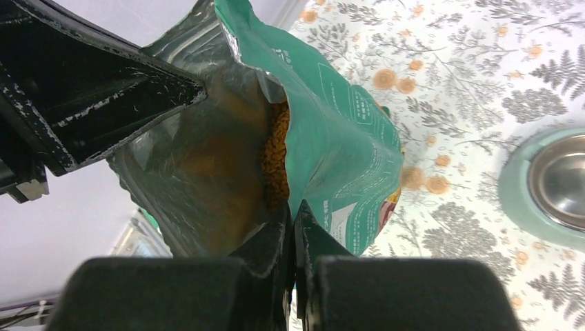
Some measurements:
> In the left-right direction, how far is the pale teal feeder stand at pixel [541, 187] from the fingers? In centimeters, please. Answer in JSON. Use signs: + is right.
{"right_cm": 32.5}
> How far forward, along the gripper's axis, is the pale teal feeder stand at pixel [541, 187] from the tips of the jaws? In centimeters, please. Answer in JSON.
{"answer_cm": 14.9}
